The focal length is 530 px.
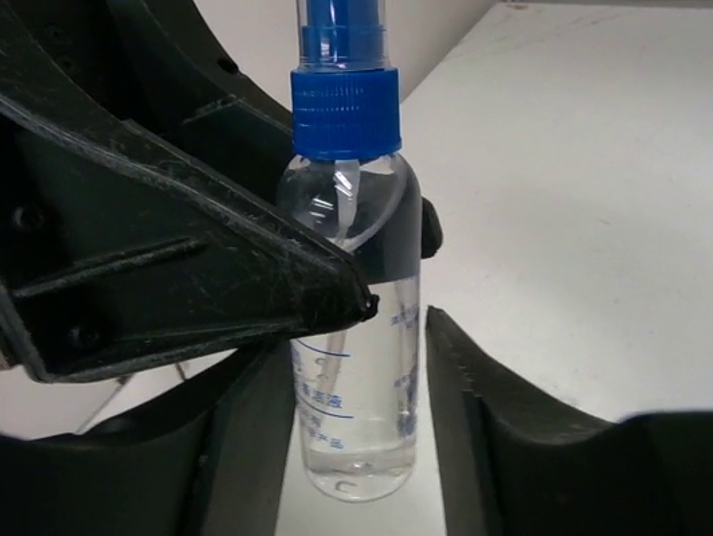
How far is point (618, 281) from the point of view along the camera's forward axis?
0.42 metres

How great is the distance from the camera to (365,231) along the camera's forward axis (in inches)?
4.20

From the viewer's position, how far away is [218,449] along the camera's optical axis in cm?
7.2

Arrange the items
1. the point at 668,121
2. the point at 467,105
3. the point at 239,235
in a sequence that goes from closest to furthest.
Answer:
the point at 239,235, the point at 668,121, the point at 467,105

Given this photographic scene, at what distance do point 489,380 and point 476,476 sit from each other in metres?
0.03

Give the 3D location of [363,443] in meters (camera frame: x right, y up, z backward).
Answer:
(0.002, -0.043, -0.131)

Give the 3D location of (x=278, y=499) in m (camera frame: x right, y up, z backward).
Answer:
(-0.016, -0.047, -0.110)

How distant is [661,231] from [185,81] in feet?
1.32

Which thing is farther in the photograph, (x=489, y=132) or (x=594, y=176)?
(x=489, y=132)

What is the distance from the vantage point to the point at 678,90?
1.595 ft

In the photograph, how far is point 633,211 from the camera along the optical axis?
17.52 inches

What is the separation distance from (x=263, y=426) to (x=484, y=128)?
0.59 meters

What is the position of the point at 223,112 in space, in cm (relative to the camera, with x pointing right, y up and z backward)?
(-3.7, 4.3, -14.7)

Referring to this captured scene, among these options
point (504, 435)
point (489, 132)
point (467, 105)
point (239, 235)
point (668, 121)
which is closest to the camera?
point (504, 435)

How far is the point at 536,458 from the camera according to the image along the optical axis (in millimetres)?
42

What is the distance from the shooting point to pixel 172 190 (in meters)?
0.11

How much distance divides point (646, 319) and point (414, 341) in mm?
334

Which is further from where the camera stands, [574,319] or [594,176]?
[594,176]

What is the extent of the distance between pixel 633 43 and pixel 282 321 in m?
0.61

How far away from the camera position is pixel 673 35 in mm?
529

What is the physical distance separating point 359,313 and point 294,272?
0.048 feet

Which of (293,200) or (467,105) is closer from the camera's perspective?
(293,200)

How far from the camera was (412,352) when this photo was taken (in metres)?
0.13
